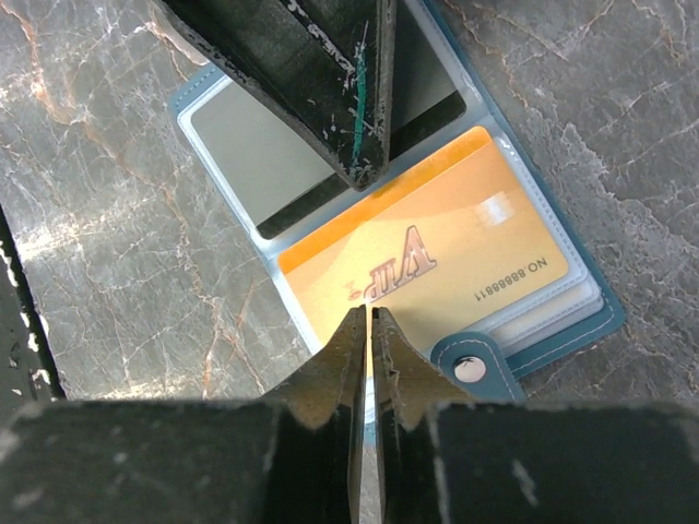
Input: Let me know whether the surface at [608, 105] is farther from the camera than 33 centimetres. Yes or no?
Output: No.
Input: Let me know whether the surface at [613, 179] is farther from the camera than 7 centimetres. Yes or no?
Output: Yes.
Input: Let me know whether the surface at [198, 159] is farther from the camera than 11 centimetres. Yes or no?
Output: Yes.
Input: Let me know whether the surface at [243, 40] is farther from the camera than 5 centimetres. Yes or no?
Output: Yes.
Input: Let me know whether the surface at [178, 168] is farther from the camera than 48 centimetres. Yes or no?
Output: No.
Input: Let me know whether the surface at [122, 412] is farther from the camera than 1.5 centimetres. Yes or no?
Output: Yes.
